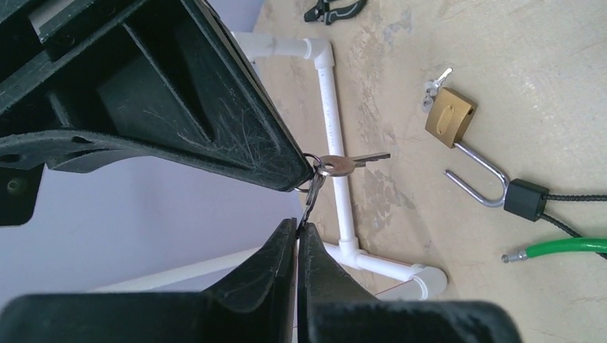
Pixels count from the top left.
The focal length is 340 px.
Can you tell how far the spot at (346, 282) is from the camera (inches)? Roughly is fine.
Its depth is about 3 inches.

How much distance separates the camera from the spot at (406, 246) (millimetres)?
Its depth is about 500 millimetres.

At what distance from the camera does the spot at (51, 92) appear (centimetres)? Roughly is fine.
It's about 12 centimetres away.

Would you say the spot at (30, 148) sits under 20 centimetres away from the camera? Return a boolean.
True

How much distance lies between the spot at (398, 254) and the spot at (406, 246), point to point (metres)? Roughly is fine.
approx 0.03 metres

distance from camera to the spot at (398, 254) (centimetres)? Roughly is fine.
Maybe 52 centimetres.

